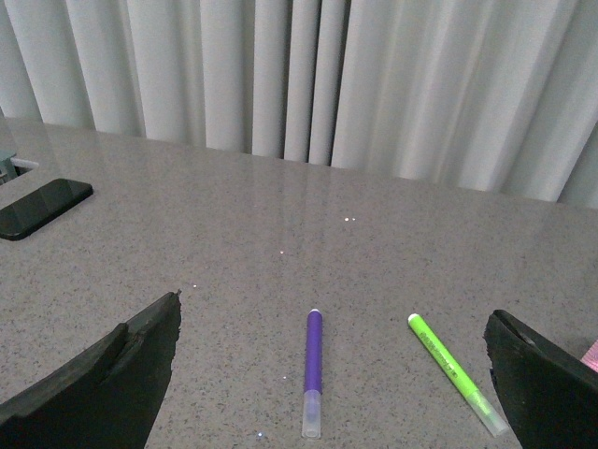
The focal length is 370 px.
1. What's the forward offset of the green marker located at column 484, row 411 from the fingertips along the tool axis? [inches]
4.7
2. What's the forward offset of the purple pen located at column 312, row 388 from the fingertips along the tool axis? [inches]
5.3
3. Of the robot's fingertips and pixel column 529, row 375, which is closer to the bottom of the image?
pixel column 529, row 375
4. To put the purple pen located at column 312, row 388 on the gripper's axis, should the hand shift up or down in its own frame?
down
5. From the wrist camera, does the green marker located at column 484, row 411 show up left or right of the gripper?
right
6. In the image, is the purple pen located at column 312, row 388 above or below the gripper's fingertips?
below
